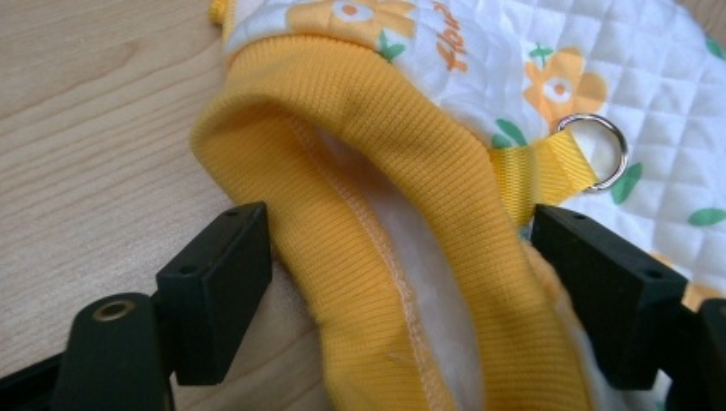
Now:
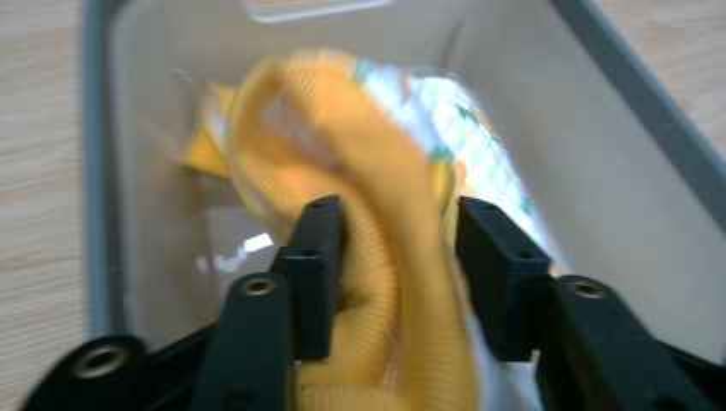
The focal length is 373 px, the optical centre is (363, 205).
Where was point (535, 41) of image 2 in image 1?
out of view
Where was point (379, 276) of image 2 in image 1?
moved
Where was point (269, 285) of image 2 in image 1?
on the gripper
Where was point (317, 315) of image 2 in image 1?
on the gripper
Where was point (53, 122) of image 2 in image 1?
out of view
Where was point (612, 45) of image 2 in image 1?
out of view
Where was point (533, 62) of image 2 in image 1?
out of view
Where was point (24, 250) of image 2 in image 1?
out of view
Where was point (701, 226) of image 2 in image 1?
out of view
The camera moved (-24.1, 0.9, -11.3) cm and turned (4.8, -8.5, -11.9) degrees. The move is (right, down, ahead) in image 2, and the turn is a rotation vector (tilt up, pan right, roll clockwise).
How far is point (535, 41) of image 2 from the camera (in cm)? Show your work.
Same point in image 1: out of view, so can't triangulate
Estimated depth ≈ 18.4 cm
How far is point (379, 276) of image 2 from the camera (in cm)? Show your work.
Same point in image 1: it moved, so can't triangulate
Estimated depth ≈ 9.5 cm
